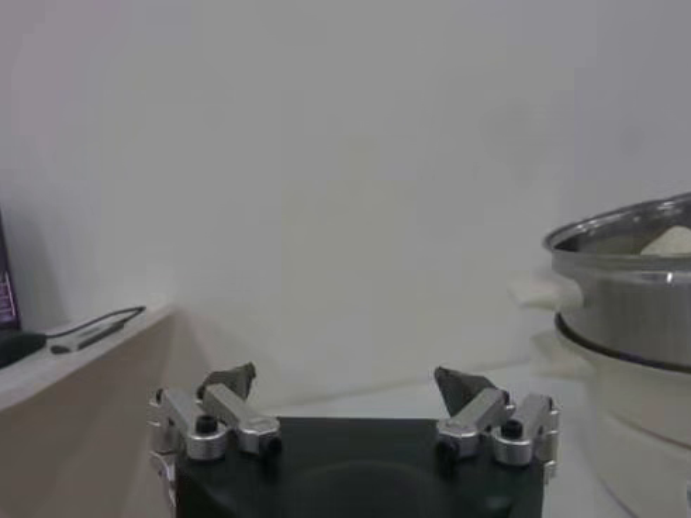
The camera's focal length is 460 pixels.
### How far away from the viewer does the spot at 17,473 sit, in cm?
81.5 cm

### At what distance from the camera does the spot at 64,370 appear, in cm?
47.7 cm

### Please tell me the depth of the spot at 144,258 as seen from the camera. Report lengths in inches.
28.9 in

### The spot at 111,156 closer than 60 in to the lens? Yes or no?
yes

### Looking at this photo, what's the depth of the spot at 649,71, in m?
0.636 m

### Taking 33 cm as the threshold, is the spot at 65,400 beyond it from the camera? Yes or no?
yes

